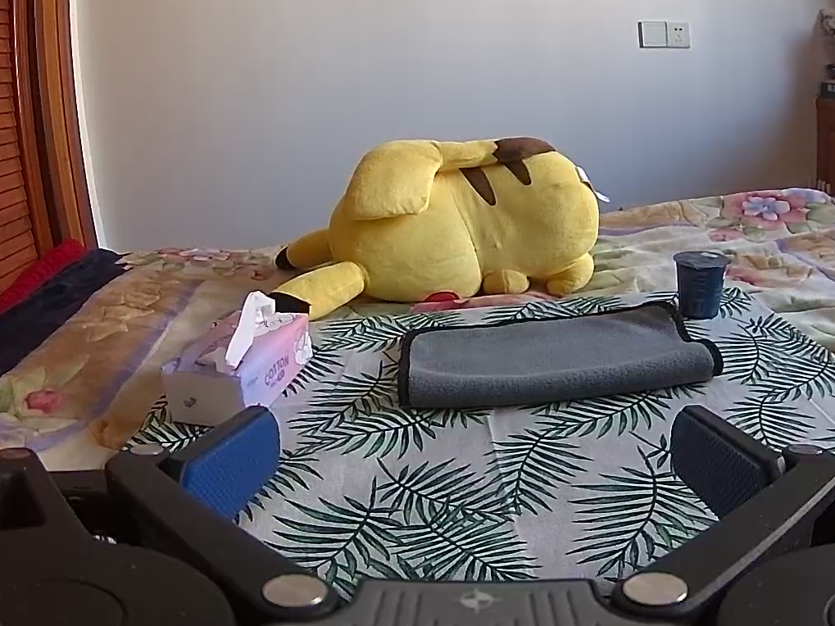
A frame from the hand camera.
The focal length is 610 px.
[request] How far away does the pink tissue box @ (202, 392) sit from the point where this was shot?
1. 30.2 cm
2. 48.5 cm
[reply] 2
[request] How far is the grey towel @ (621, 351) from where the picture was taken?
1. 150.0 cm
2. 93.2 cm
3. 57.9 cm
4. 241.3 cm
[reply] 3
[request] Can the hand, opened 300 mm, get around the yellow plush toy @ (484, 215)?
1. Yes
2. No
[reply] 1
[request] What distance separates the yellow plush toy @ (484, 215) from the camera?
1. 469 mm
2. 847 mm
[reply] 2
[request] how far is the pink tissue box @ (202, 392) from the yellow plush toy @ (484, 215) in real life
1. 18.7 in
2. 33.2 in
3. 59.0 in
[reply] 1
